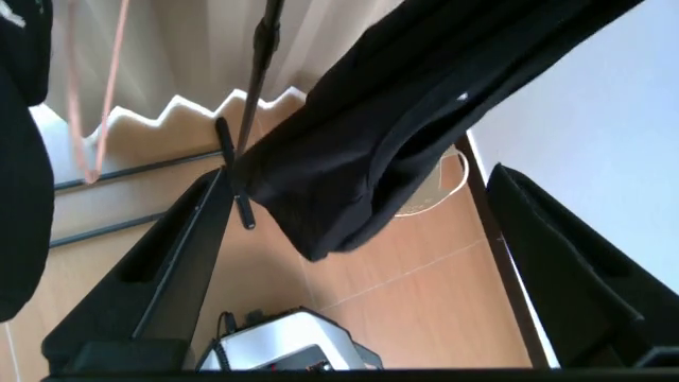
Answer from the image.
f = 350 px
<question>The surface at (229, 156) vs the surface at (398, 224): is the first one farther from the camera?</question>
<answer>No</answer>
<question>So how far away from us is the surface at (553, 170) in this picture? Answer in meters. Tell me briefly.</question>
<answer>Looks like 1.18 m.</answer>
<question>The surface at (481, 170) is less than 2 m from camera, true?</question>
<answer>Yes</answer>
<question>How far off is the surface at (398, 224) from the surface at (553, 170)? Answer in meters. Tell me briefly.</question>
<answer>approx 0.58 m</answer>
<question>How far does the surface at (66, 285) lie from the point of view of this shot? Answer in meters. Tell me briefly.</question>
<answer>Looks like 1.01 m.</answer>
<question>I'd like the distance from the camera to the surface at (75, 268). Answer in meters. Tell me briefly.</question>
<answer>Maybe 1.02 m.</answer>
<question>Along the viewing direction, how far away is the surface at (256, 212)? Answer in meters. Tell me briefly.</question>
<answer>Somewhere near 1.23 m.</answer>
